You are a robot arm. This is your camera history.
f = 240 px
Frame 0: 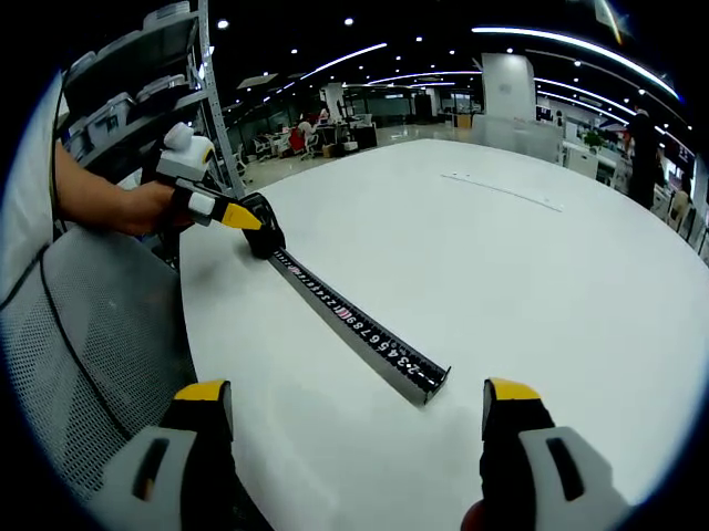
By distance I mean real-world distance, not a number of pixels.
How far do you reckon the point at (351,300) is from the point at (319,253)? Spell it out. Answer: Ten centimetres.
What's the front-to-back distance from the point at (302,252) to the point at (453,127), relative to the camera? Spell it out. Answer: Four hundred sixty-nine centimetres.
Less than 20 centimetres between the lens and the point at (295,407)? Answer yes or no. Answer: Yes.
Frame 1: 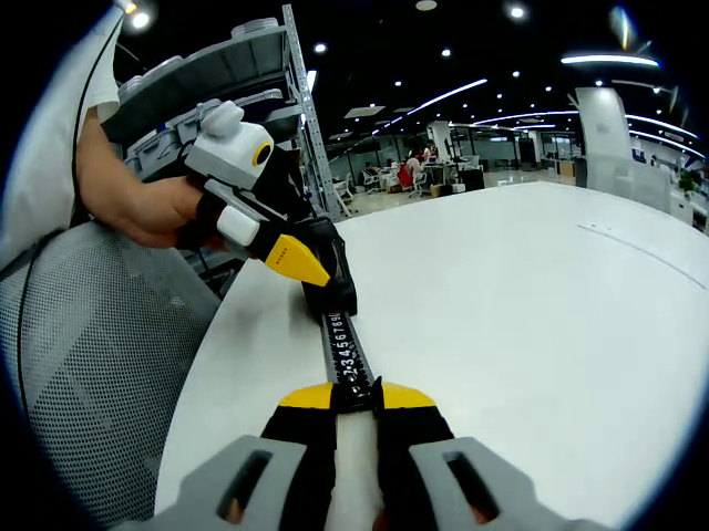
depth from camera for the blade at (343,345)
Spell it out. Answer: Fifteen centimetres.
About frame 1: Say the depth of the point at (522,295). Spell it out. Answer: Seventeen centimetres.
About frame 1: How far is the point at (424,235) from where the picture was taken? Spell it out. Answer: Thirty-six centimetres.
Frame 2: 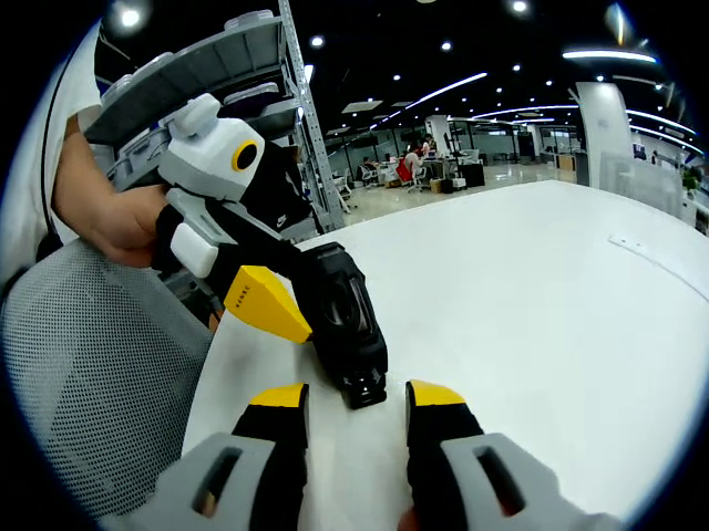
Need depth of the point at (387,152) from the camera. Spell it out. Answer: Five hundred forty-six centimetres.
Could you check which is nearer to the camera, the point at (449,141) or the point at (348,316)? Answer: The point at (348,316).
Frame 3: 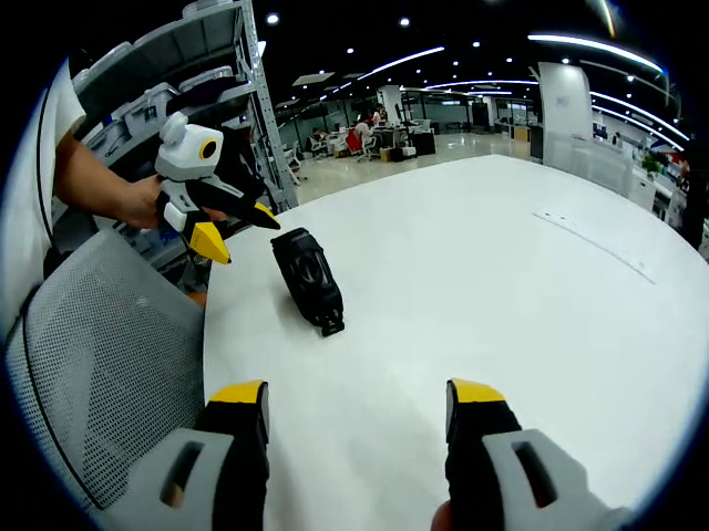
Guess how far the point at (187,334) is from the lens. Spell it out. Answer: Twenty-four centimetres.
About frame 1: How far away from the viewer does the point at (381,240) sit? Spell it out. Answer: Thirty-eight centimetres.
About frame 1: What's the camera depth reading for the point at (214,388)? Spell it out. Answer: Fifteen centimetres.
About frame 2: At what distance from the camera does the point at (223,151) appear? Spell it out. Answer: Thirteen centimetres.
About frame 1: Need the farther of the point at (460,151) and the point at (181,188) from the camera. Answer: The point at (460,151).
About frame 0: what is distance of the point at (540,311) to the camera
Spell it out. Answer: Seventeen centimetres.
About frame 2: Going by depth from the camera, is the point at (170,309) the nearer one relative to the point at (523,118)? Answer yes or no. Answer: Yes.
